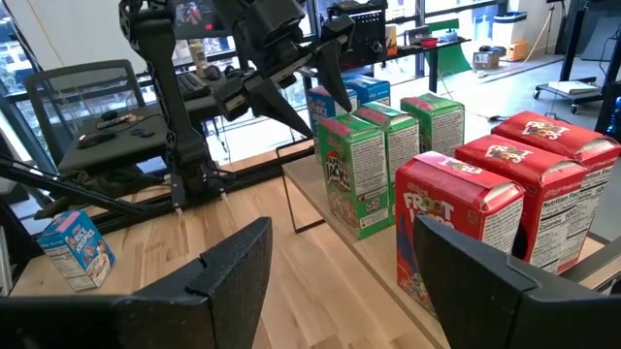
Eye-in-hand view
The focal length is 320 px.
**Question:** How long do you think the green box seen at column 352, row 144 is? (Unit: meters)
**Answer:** Probably 0.136 m.

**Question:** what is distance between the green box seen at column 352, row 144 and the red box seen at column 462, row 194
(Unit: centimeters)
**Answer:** I'd say 12.6 cm.

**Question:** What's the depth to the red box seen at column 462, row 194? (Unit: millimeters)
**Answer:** It's 194 mm away.

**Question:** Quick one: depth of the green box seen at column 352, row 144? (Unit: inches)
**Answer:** Looks like 11.8 in.

